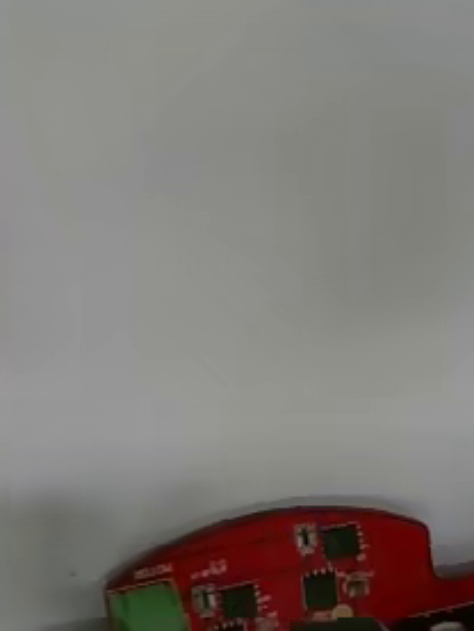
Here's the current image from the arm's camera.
The distance separating the board @ (258, 618) and the spot at (192, 402) is roughly 40 mm.
From where the picture was taken, the board @ (258, 618) is about 152 mm away.
The spot at (10, 292) and the spot at (256, 413) sit about 43 mm from each other.
Along the camera's viewing axis, the spot at (374, 379) is 146 mm out.
The vector from the spot at (12, 493) to the spot at (260, 347) has a length of 44 mm.
